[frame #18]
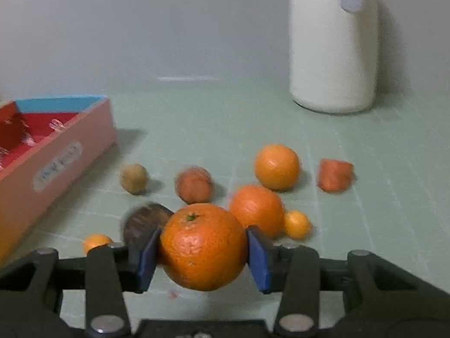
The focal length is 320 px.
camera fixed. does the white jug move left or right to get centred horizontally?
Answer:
left
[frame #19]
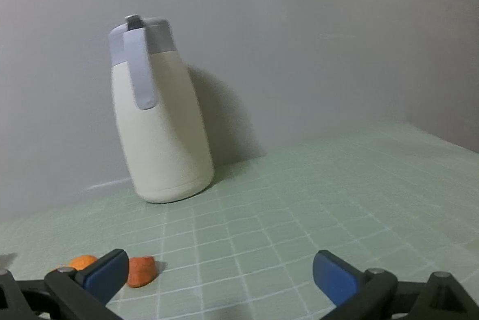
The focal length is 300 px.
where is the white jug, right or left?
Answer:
left
